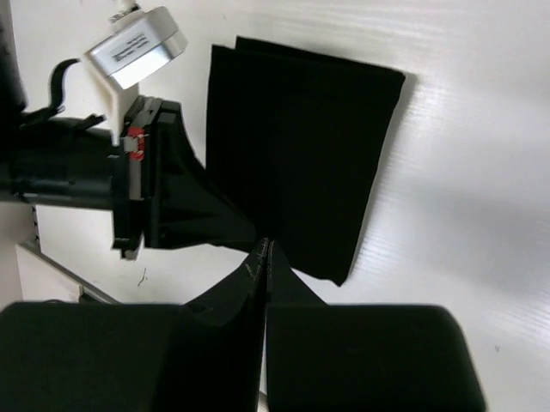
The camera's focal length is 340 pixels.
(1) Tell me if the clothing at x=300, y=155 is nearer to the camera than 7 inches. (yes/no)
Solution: No
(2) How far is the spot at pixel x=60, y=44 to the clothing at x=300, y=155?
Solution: Around 14.6 inches, point to point.
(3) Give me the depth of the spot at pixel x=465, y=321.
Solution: 11.0 inches, roughly.
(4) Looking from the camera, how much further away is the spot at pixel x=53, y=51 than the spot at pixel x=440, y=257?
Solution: It's 6.7 inches deeper.
